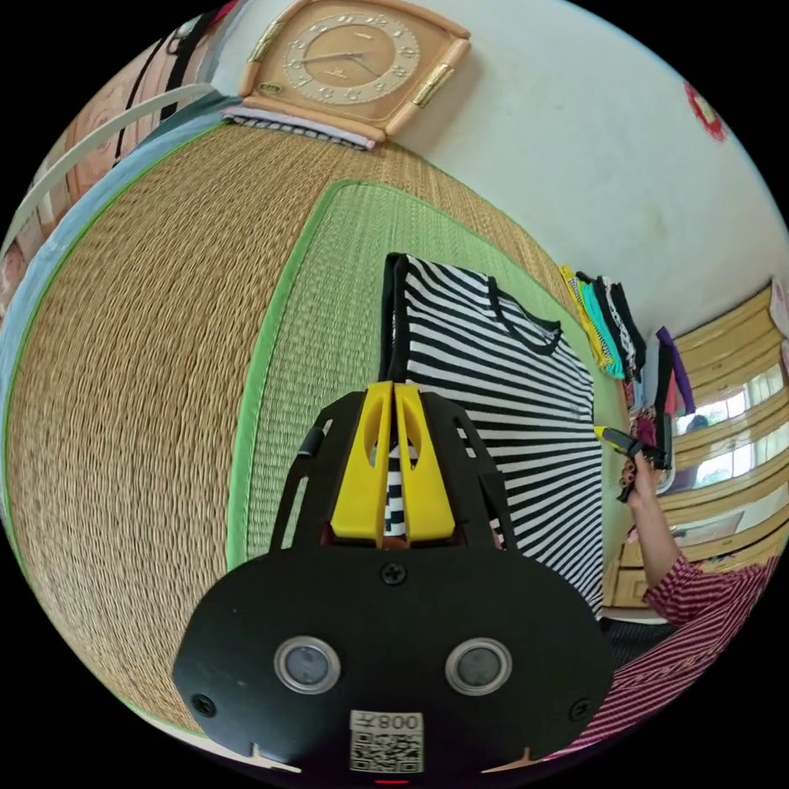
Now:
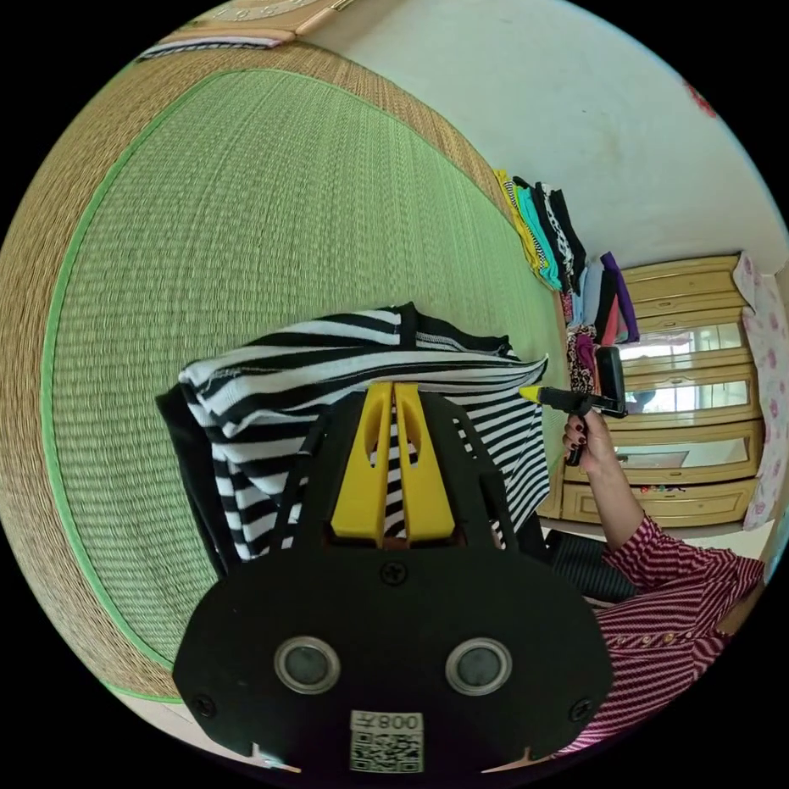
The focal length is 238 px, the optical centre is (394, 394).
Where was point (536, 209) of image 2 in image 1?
[600, 305]
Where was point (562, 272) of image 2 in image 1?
[625, 367]
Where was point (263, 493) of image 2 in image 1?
hidden
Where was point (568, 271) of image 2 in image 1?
[631, 366]
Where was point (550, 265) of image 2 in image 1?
[615, 362]
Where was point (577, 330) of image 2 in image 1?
[638, 414]
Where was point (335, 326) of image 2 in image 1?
hidden
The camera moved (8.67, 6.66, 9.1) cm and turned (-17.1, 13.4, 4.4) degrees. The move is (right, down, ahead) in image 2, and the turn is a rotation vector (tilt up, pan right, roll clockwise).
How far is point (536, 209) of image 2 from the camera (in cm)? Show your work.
Same point in image 1: (600, 305)
Lens distortion: too large to triangulate
Estimated depth ≈ 64.6 cm
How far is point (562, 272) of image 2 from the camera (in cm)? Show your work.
Same point in image 1: (625, 367)
Lens distortion: too large to triangulate
Estimated depth ≈ 68.6 cm
